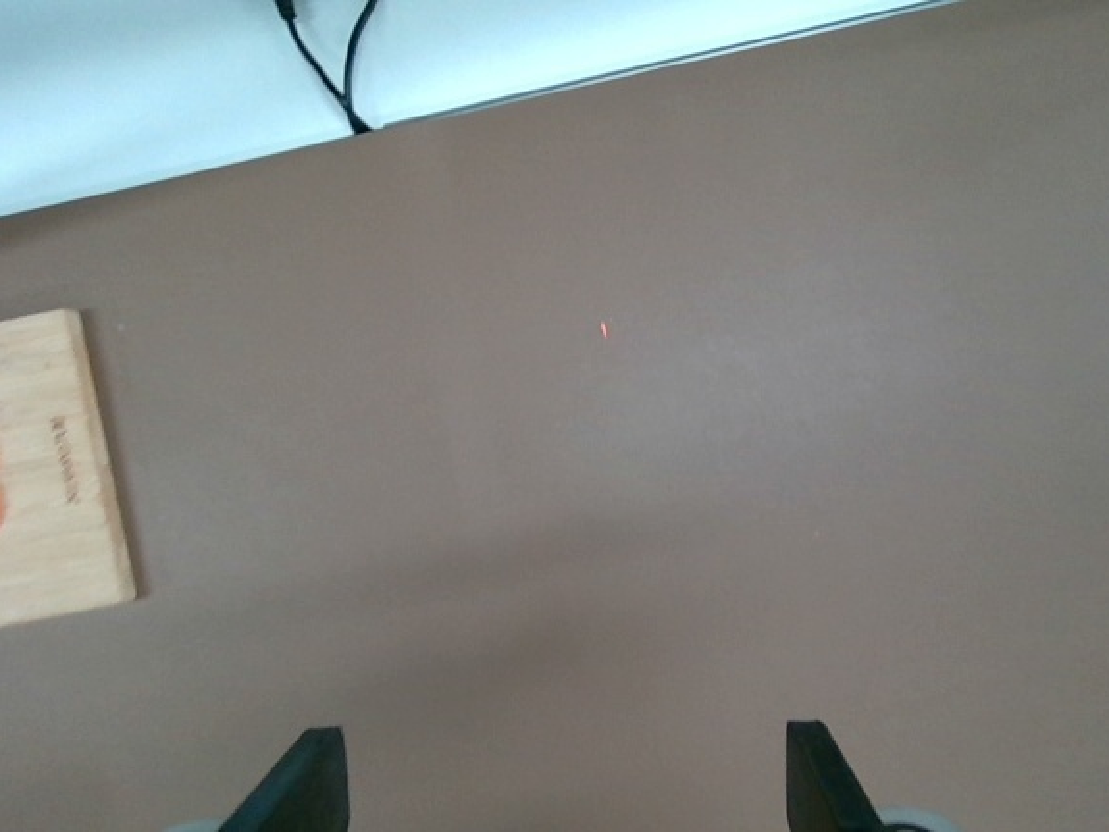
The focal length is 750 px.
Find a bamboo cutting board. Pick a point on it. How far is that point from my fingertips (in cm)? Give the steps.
Where the fingertips would meet: at (568, 736), depth ~ 16.4 cm
Bamboo cutting board: at (56, 484), depth ~ 59.8 cm
Forward = object depth - fingertip depth = 59.8 - 16.4 = 43.4 cm
Right of the fingertips ~ -44.3 cm
Down from the fingertips ~ -4.4 cm
Distance = sqrt(forward**2 + right**2 + down**2) = sqrt(43.4**2 + (-44.3)**2 + (-4.4)**2) = 62.2 cm
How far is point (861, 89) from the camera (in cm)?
58.2
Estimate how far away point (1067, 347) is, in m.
0.58
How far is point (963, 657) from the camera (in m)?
0.59
